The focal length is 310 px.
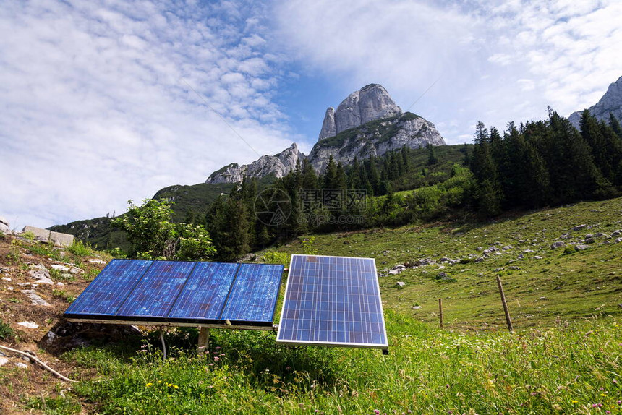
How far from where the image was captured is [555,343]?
631cm

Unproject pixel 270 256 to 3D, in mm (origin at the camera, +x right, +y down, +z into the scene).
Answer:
(-3017, 3669, 23625)

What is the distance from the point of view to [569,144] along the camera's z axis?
59750 mm

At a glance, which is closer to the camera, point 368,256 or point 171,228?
point 171,228

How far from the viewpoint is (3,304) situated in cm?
845

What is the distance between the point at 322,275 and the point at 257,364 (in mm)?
2983

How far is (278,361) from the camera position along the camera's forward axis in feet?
25.6

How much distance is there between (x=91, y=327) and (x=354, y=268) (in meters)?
7.66

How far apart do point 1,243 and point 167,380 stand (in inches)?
463

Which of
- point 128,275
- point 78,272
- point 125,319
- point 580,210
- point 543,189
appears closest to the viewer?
point 125,319

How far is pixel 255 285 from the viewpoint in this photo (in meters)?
8.86

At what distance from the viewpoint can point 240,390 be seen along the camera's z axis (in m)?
6.22

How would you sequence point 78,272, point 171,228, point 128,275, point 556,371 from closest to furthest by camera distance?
point 556,371
point 128,275
point 78,272
point 171,228

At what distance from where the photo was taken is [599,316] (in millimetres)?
13227

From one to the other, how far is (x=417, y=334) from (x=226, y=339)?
7.96m

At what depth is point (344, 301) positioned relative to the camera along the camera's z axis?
830cm

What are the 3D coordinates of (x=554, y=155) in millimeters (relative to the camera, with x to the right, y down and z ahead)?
(47520, -10238, 61375)

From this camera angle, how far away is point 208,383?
6.32 m

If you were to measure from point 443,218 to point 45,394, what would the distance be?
6615cm

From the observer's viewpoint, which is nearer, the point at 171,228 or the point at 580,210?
the point at 171,228

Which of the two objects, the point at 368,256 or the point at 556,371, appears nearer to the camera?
the point at 556,371

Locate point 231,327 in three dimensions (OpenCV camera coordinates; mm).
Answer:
(-1929, 2906, 7586)

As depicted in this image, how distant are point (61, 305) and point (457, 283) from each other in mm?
28072
